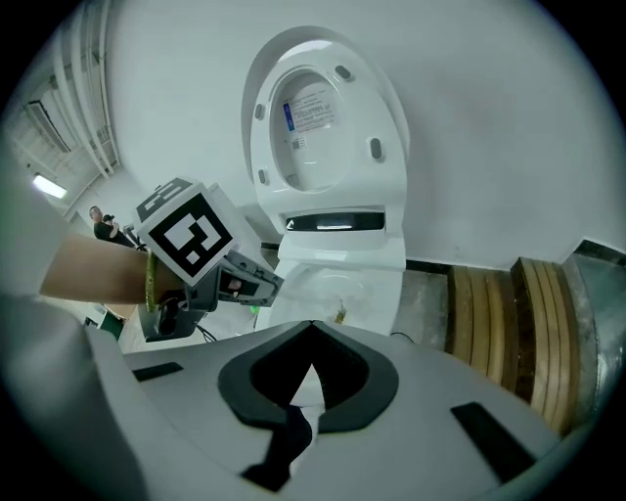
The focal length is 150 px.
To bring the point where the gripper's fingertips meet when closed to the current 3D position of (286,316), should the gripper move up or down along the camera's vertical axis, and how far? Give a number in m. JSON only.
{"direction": "down", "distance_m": 0.172}

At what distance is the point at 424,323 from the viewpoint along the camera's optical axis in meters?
0.54

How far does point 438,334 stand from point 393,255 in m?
0.52

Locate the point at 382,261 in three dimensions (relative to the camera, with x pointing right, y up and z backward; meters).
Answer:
(0.187, -0.032, -0.365)

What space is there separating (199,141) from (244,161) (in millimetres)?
380

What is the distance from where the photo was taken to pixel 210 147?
2.084 ft

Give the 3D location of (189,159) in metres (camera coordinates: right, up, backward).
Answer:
(-0.871, 0.646, -0.774)

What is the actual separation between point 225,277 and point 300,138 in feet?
1.32

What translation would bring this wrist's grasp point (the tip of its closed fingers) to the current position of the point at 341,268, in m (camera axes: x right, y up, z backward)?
(0.118, -0.017, -0.428)

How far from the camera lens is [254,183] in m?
0.41

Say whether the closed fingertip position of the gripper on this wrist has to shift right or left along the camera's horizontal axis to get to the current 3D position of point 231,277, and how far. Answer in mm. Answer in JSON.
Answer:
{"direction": "left", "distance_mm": 86}

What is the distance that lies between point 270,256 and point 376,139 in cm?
114.8

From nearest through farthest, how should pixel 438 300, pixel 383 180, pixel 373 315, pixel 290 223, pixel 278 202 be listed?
pixel 383 180
pixel 373 315
pixel 278 202
pixel 290 223
pixel 438 300

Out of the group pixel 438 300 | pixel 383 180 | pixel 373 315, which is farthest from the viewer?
pixel 438 300

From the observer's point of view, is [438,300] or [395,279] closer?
[395,279]

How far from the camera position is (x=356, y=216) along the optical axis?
0.37 m

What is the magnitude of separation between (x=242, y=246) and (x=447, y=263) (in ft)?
3.45

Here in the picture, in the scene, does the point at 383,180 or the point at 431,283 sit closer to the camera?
the point at 383,180

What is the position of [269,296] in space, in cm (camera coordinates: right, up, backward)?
(-6.7, -7.4, -22.6)

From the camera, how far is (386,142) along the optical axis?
223 millimetres

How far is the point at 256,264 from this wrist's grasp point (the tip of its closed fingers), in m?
0.13

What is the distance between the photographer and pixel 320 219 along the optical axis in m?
0.42

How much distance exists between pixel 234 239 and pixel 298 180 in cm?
36.1

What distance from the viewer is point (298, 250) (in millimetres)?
496

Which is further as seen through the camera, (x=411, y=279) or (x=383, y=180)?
(x=411, y=279)

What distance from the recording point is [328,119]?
0.30m

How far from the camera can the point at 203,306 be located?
12.3cm
